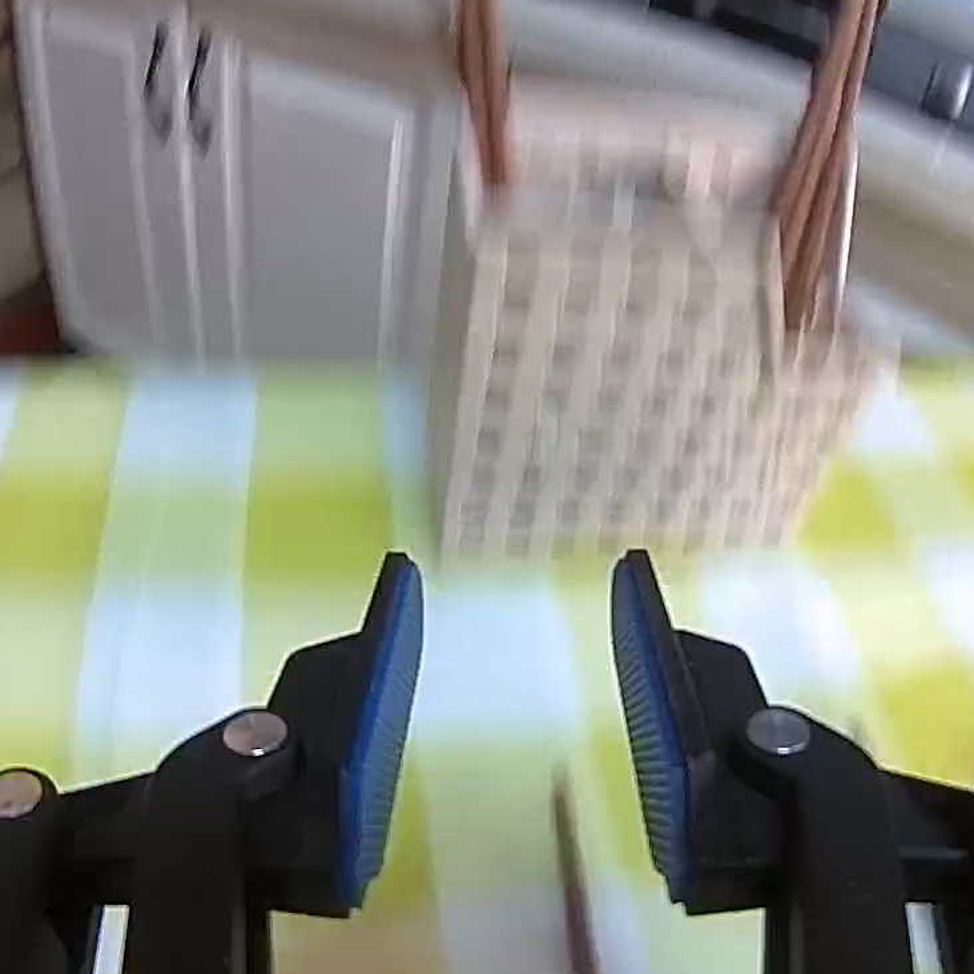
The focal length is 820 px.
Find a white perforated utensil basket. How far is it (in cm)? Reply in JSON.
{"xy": [622, 382], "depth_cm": 24.3}
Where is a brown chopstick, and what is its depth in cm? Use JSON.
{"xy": [562, 814], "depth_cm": 23.3}
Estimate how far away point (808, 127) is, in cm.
27.6
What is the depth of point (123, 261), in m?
1.043
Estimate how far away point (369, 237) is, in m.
0.794
